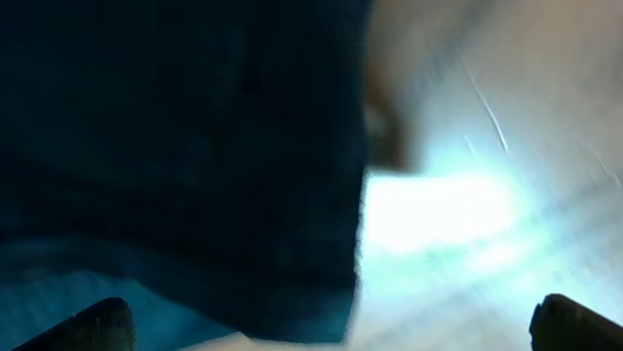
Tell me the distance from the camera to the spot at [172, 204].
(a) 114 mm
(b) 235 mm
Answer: a
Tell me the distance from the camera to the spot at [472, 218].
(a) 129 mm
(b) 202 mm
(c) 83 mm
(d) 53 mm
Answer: a
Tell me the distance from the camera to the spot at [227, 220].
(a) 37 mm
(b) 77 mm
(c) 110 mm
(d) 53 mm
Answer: c
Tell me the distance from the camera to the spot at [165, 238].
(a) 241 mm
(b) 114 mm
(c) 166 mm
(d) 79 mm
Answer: b
